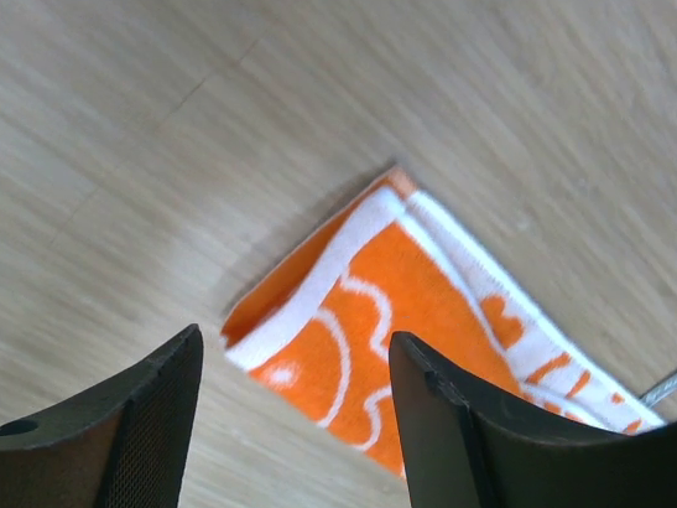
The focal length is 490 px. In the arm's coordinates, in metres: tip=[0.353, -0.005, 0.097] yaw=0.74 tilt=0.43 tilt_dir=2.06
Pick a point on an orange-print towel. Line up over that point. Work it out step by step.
Orange-print towel: pixel (391, 265)
Going straight down, the gripper lands at: (281, 238)
Error right in the image ~ 0.053 m
Error up in the image ~ -0.015 m
Image right, in the arm's axes = (cos(yaw), sin(yaw)) = (cos(0.74), sin(0.74)) = (0.738, 0.674)
Image up, in the arm's axes = (-sin(yaw), cos(yaw)) = (-0.674, 0.738)
Move = error right * image right + error up * image up = 0.053 * (0.738, 0.674) + (-0.015) * (-0.674, 0.738) = (0.049, 0.025) m
New position = tip + move = (0.353, -0.005) + (0.049, 0.025) = (0.402, 0.020) m
Length of the move = sqrt(0.049**2 + 0.025**2) = 0.055 m
Already lined up (within 0.02 m)? 0.055 >= 0.02, so no
